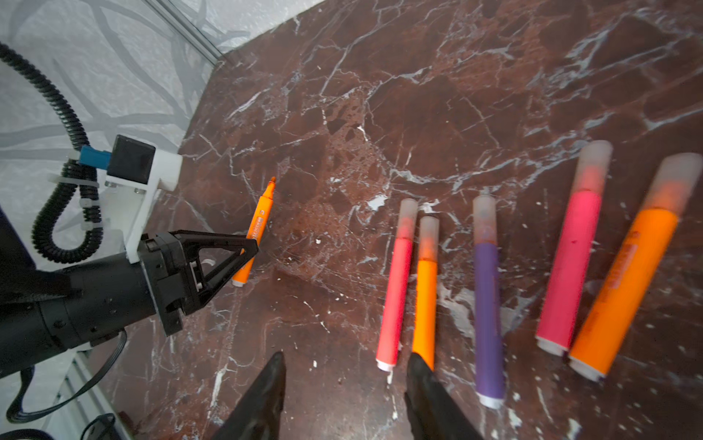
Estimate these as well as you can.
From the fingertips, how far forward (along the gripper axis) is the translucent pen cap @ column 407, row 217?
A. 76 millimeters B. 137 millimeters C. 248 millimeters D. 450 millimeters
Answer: B
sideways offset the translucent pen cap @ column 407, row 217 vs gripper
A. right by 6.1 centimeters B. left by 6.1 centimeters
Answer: A
